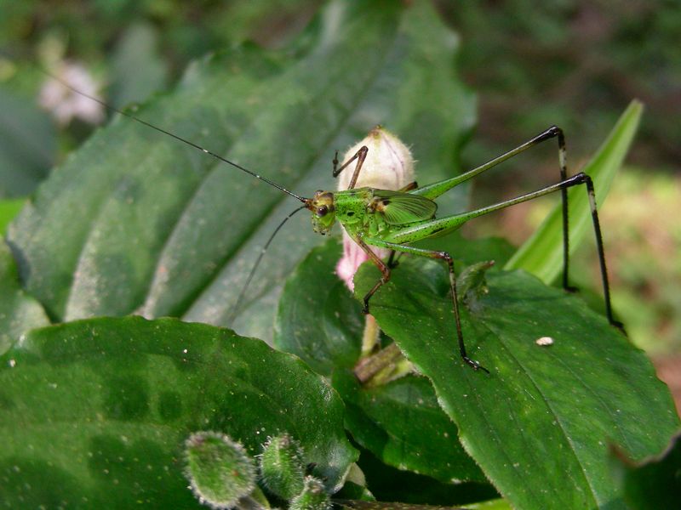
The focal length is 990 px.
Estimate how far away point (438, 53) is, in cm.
13.8
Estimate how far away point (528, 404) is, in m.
0.10
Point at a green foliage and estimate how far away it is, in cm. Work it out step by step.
Pixel: (580, 213)
Edge pixels: (530, 271), (641, 104)
Size in the image = √((641 - 530)² + (271 - 104)²) = 201 px
Physical size ≈ 2.5 cm
Distance = focal length · physical size / size in the image = 990 · 2.5 / 201 = 12.3 cm
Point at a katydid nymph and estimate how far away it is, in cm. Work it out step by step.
Pixel: (414, 212)
Edge pixels: (53, 76), (602, 242)
Size in the image = √((602 - 53)² + (242 - 76)²) = 574 px
Physical size ≈ 7.1 cm
Distance = focal length · physical size / size in the image = 990 · 7.1 / 574 = 12.2 cm
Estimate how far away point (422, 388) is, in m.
0.10
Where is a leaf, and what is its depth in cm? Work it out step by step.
Pixel: (369, 410)
Edge pixels: (288, 277), (450, 483)
Size in the image = √((450 - 288)² + (483 - 277)²) = 262 px
Physical size ≈ 2.8 cm
Distance = focal length · physical size / size in the image = 990 · 2.8 / 262 = 10.6 cm
